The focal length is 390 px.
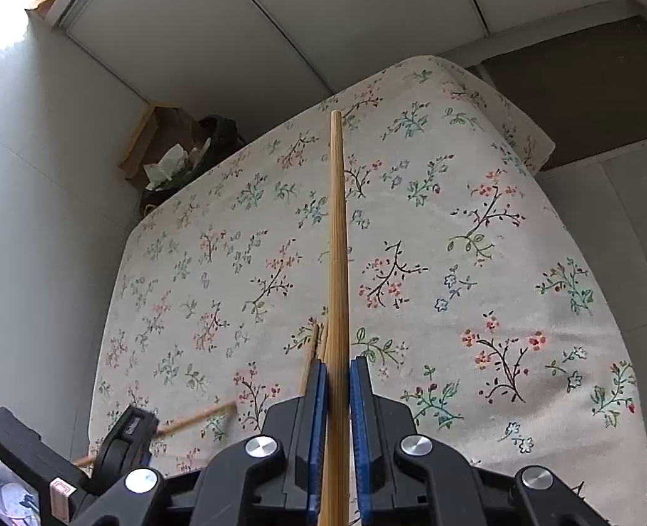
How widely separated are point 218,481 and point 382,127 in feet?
1.200

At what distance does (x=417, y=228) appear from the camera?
29.5 centimetres

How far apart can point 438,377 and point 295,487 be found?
0.183 metres

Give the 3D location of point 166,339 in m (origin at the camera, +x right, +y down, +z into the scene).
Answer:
(-0.188, 0.089, 0.428)

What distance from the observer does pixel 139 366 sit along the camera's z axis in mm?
437

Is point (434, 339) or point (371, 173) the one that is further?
point (371, 173)

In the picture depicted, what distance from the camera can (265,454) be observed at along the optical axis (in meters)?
0.074

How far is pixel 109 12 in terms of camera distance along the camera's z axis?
654 mm

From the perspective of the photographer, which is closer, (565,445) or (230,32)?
(565,445)

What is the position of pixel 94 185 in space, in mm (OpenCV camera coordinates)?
(-491, -169, 714)

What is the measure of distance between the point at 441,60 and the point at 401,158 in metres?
0.166

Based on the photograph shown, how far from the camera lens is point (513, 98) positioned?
703 millimetres

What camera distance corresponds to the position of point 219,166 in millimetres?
542

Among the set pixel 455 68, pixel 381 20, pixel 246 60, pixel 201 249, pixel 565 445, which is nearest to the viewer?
pixel 565 445

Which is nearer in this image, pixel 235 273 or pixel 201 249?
pixel 235 273

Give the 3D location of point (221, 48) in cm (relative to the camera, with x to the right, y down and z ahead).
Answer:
(-23.8, -49.4, 77.4)

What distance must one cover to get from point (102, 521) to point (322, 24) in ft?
2.889

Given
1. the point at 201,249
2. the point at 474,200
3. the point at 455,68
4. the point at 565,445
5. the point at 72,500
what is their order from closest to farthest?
the point at 72,500
the point at 565,445
the point at 474,200
the point at 455,68
the point at 201,249

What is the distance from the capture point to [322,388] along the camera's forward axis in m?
0.104

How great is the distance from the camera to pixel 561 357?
18.9 centimetres

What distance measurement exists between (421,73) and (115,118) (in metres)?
0.752

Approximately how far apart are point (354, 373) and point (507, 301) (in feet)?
0.517

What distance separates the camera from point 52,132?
637 mm
